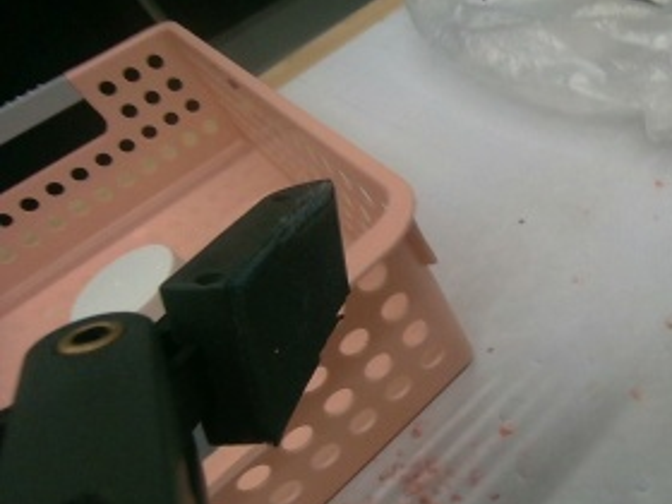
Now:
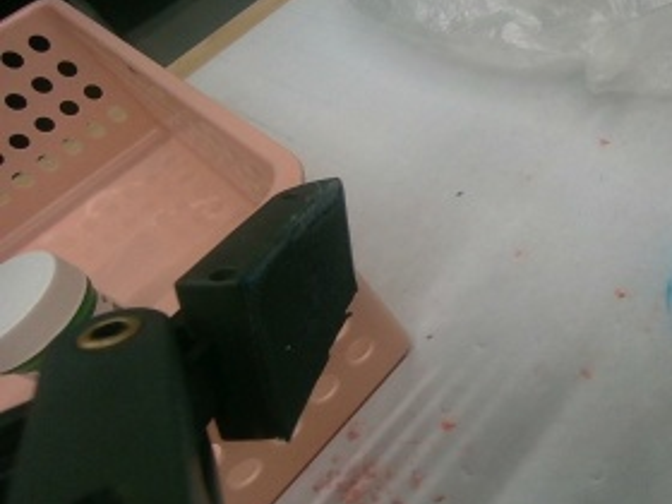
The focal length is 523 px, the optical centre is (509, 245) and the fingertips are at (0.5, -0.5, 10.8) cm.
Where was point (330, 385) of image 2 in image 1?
[402, 385]
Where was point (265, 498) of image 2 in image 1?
[336, 482]
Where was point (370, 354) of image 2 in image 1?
[440, 360]
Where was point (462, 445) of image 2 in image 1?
[517, 450]
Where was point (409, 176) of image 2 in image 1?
[474, 202]
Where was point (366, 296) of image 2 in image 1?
[433, 309]
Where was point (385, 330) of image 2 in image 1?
[452, 340]
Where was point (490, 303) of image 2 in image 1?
[548, 324]
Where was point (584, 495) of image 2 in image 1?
out of view
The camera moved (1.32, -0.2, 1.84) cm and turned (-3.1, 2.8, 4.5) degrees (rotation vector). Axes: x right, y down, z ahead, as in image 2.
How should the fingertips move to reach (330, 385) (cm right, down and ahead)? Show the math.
Same point in image 1: (402, 385)
Lens distortion: small
Corrected for the turn = (402, 385) rotated by (3.1, -2.8, -4.5) degrees = (387, 365)
Parallax in x = 387 - 330 = 57 px
Pixels from centre = 387 - 509 = -122 px
Depth = (focal length * move right - pixels from centre * move ahead) / parallax = (523 * 1.32 - (-122) * 1.84) / 57 = (690.36 - (-224.48)) / 57 = 914.84 / 57 = 16.0 cm
Right of the camera = (x - centre x) * depth / focal length = (330 - 509) * 16.0 / 523 = -5.5 cm
Down from the camera = (y - centre y) * depth / focal length = (385 - 245) * 16.0 / 523 = 4.3 cm
Offset = (right, down, depth) - fingertips = (-5.5, 4.3, 16.0) - (0.5, -0.5, 10.8) = (-6.0, 4.8, 5.2) cm
Between the fingers? no
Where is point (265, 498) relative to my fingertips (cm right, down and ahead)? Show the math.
Same point in image 1: (336, 482)
Lens distortion: small
Corrected for the turn = (336, 482) rotated by (3.1, -2.8, -4.5) degrees = (330, 466)
Parallax in x = 330 - 265 = 65 px
Pixels from centre = 330 - 509 = -179 px
Depth = (focal length * move right - pixels from centre * move ahead) / parallax = (523 * 1.32 - (-179) * 1.84) / 65 = (690.36 - (-329.36)) / 65 = 1019.72 / 65 = 15.7 cm
Right of the camera = (x - centre x) * depth / focal length = (265 - 509) * 15.7 / 523 = -7.3 cm
Down from the camera = (y - centre y) * depth / focal length = (498 - 245) * 15.7 / 523 = 7.6 cm
Offset = (right, down, depth) - fingertips = (-7.3, 7.6, 15.7) - (0.5, -0.5, 10.8) = (-7.8, 8.1, 4.9) cm
Between the fingers? no
